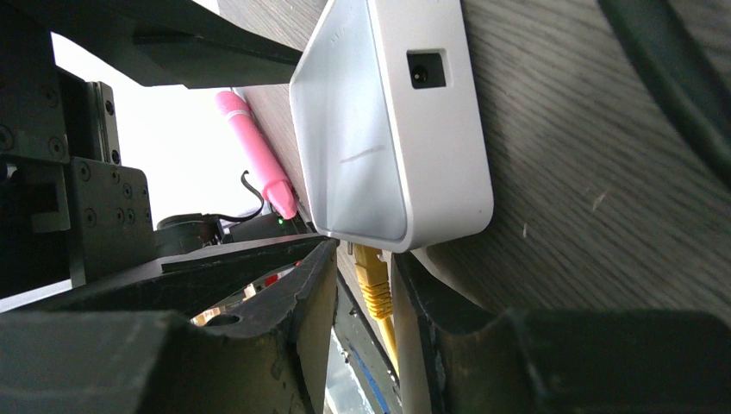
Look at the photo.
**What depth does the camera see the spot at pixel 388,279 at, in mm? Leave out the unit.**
141

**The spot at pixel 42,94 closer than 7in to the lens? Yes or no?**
yes

